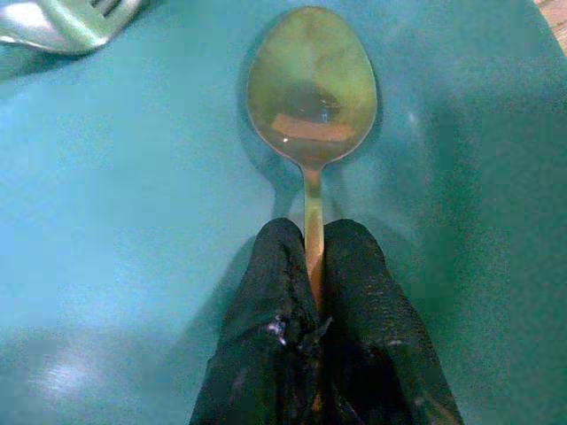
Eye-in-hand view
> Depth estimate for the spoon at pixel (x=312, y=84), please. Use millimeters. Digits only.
103
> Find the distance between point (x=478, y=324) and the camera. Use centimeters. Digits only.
8.8
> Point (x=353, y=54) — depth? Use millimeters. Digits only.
105
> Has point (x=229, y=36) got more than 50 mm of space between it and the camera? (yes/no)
Yes
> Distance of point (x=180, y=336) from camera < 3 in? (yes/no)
No
